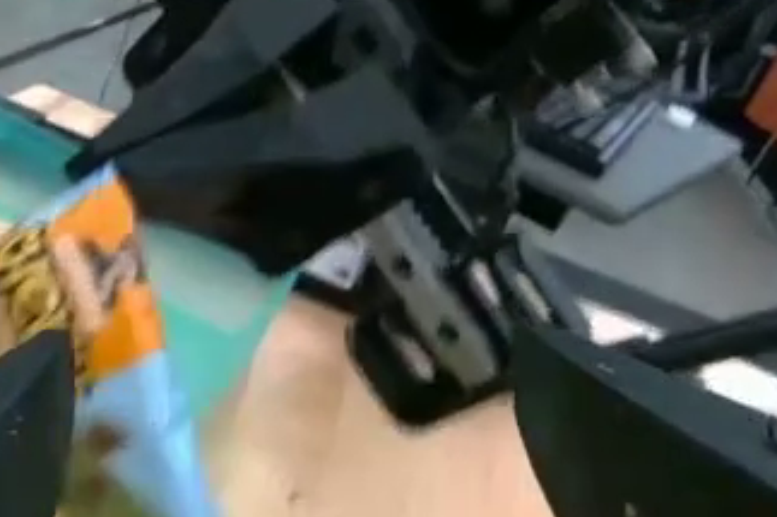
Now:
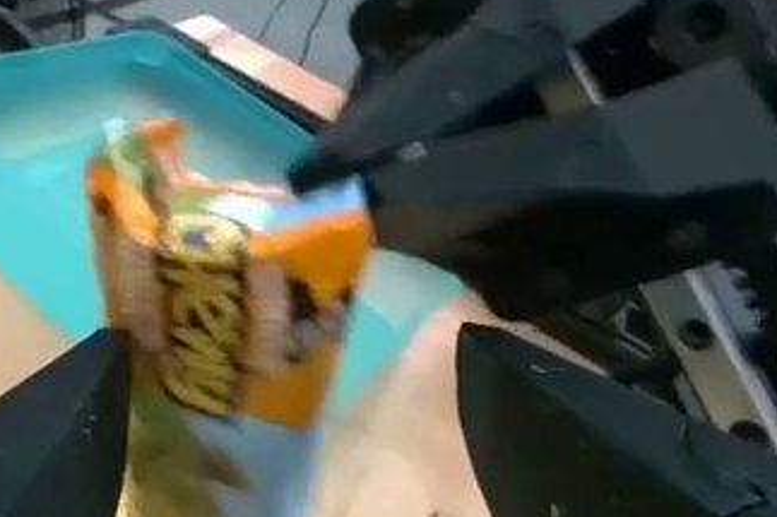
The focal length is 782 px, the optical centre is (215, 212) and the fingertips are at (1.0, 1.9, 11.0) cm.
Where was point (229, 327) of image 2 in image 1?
[56, 305]
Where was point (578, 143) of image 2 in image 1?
[271, 127]
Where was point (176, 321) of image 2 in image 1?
[20, 325]
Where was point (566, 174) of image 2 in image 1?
[265, 149]
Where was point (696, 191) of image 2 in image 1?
[365, 155]
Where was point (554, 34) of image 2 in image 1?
[252, 58]
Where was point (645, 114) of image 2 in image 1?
[321, 105]
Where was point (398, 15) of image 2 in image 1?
[156, 57]
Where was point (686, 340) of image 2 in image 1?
[399, 274]
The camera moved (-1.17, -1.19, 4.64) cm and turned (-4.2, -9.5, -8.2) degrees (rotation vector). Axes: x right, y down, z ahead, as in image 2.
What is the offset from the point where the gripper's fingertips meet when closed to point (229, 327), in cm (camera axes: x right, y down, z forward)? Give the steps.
Same point in image 1: (56, 305)
Lens distortion: small
With the camera's turn undone = (56, 305) rotated by (4.2, 9.5, 8.2) degrees = (181, 232)
Shift in y = 232 - 327 = -95 px
Pixels from centre = 232 - 212 = 20 px
Depth = (focal length * move down - pixels from centre * move ahead) / shift = (782 * (-1.19) - 20 * 4.64) / (-95) = (-930.58 - 92.8) / (-95) = -1023.38 / (-95) = 10.8 cm
Right of the camera = (x - centre x) * depth / focal length = (229 - 215) * 10.8 / 782 = 0.2 cm
Down from the camera = (y - centre y) * depth / focal length = (327 - 212) * 10.8 / 782 = 1.6 cm
Offset = (right, down, depth) - fingertips = (0.2, 1.6, 10.8) - (1.0, 1.9, 11.0) = (-0.8, -0.3, -0.2) cm
Between the fingers? yes
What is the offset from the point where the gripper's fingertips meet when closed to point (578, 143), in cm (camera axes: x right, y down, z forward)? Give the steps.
Same point in image 1: (271, 127)
Lens distortion: small
With the camera's turn undone = (271, 127) rotated by (4.2, 9.5, 8.2) degrees = (421, 84)
Shift in x = 421 - 578 = -157 px
Pixels from centre = 421 - 215 = 206 px
Depth = (focal length * move right - pixels from centre * move ahead) / shift = (782 * (-1.17) - 206 * 4.64) / (-157) = (-914.94 - 955.84) / (-157) = -1870.78 / (-157) = 11.9 cm
Right of the camera = (x - centre x) * depth / focal length = (578 - 215) * 11.9 / 782 = 5.5 cm
Down from the camera = (y - centre y) * depth / focal length = (143 - 212) * 11.9 / 782 = -1.1 cm
Offset = (right, down, depth) - fingertips = (5.5, -1.1, 11.9) - (1.0, 1.9, 11.0) = (4.5, -3.0, 0.9) cm
Between the fingers? no
